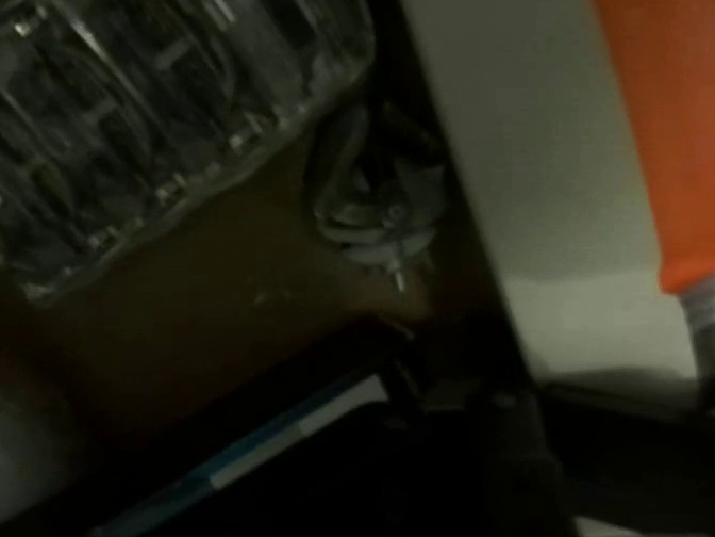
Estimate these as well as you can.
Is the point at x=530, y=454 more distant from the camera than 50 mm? Yep
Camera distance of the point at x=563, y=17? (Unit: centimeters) 11.4 cm, roughly.
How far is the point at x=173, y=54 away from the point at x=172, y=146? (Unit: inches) Somewhere around 0.6 in.
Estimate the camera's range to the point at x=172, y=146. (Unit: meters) I'd estimate 0.138 m.
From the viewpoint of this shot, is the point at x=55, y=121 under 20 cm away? Yep
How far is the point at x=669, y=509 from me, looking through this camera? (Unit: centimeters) Its depth is about 9.3 cm.
